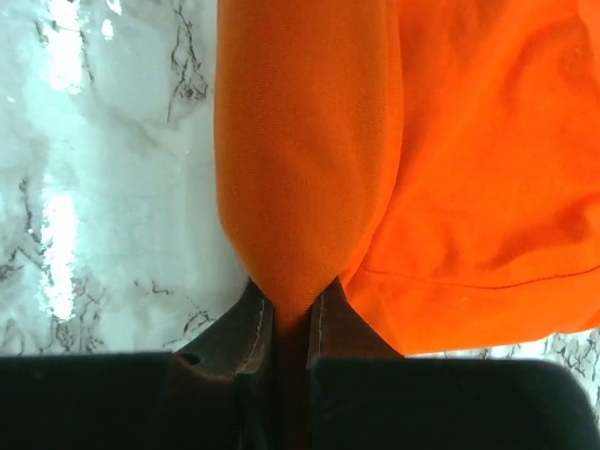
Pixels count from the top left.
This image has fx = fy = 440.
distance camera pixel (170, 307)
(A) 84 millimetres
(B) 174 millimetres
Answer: B
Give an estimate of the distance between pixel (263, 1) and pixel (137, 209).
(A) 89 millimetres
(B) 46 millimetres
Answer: A
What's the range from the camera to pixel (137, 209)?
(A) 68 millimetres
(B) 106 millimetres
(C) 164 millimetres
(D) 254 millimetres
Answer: C
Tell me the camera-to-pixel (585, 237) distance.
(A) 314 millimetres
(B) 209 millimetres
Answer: B
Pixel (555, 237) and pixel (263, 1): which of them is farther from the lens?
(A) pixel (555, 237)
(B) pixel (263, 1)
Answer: A
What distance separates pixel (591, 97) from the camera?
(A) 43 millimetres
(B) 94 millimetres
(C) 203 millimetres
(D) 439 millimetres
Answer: C
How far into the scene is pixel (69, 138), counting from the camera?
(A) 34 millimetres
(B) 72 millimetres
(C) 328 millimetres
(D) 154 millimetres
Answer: D
